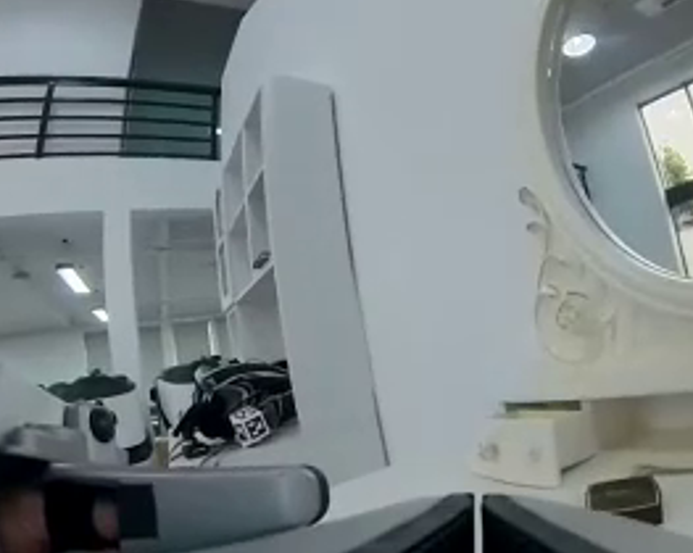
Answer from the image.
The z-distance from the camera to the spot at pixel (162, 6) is 149.6 in.
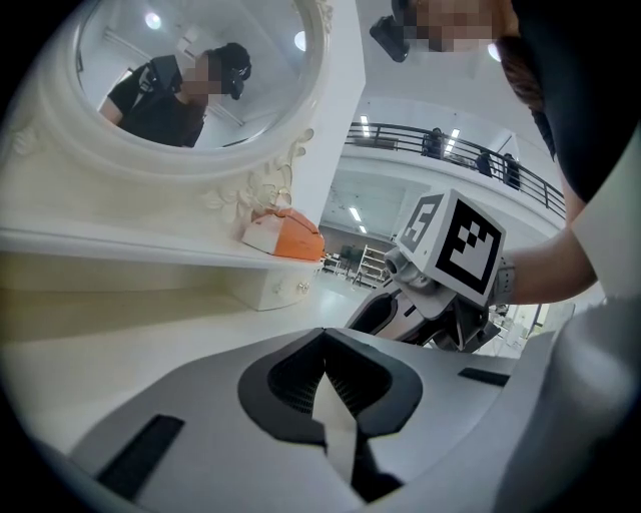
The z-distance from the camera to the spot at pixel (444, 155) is 77.7 in.
